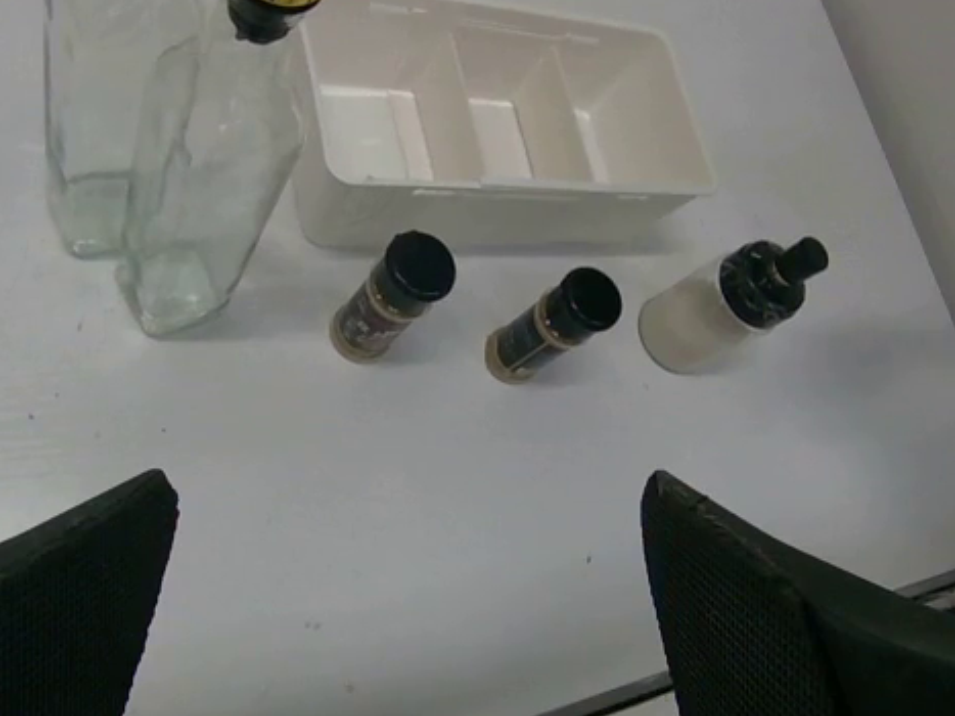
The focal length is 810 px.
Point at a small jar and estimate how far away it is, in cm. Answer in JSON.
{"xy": [416, 275], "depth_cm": 42.2}
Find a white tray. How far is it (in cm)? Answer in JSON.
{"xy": [510, 156], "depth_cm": 61.5}
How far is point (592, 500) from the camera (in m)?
0.552
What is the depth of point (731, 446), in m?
0.622
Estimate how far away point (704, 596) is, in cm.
11.2
